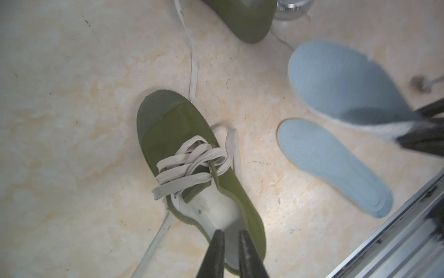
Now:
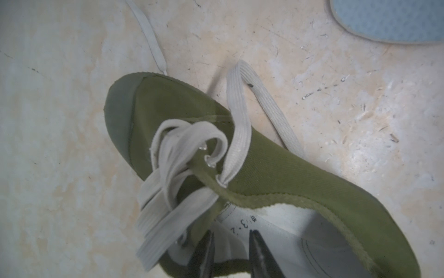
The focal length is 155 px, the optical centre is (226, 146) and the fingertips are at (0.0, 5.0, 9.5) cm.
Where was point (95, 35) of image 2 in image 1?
[158, 49]
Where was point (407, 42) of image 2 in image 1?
[295, 164]
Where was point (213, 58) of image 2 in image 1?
[220, 114]
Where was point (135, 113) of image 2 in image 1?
[168, 114]
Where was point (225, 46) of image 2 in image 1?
[229, 114]
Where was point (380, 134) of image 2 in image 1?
[274, 196]
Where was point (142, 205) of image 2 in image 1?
[165, 167]
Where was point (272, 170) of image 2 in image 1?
[232, 181]
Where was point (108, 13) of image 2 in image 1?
[175, 47]
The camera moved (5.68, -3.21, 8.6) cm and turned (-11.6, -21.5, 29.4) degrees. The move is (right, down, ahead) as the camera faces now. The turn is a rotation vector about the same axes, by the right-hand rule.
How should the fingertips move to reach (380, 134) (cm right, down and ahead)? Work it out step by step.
Match in image 1: (274, 196)
Lens distortion: small, but non-square pixels can throw off triangulation
Depth ≈ 12.4 cm
Right of the camera = (x − centre x) × depth ÷ focal length = (380 − 226) × 12.4 ÷ 155 = 12.3 cm
Down from the camera = (y − centre y) × depth ÷ focal length = (134 − 146) × 12.4 ÷ 155 = -1.0 cm
Offset = (right, down, depth) − fingertips = (12.3, -1.0, 12.4) − (0.0, 5.0, 9.5) = (12.3, -6.0, 2.9) cm
Would closing now pinch that exact spot? no
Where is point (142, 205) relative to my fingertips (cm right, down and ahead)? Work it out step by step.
Match in image 1: (165, 167)
Lens distortion: small
With the camera's turn undone = (165, 167) rotated by (11.6, 21.5, -29.4) degrees = (233, 147)
Parallax in x = 233 − 142 = 91 px
Pixels from centre = 233 − 226 = 7 px
Depth = (focal length × move right − pixels from centre × move ahead) ÷ parallax = (155 × 5.68 − 7 × 8.6) ÷ 91 = (880.4 − 60.2) ÷ 91 = 820.2 ÷ 91 = 9.0 cm
Right of the camera ≈ -4.9 cm
Down from the camera ≈ 3.2 cm
Offset = (right, down, depth) − fingertips = (-4.9, 3.2, 9.0) − (0.0, 5.0, 9.5) = (-4.9, -1.8, -0.5) cm
Would closing now pinch that exact spot? no
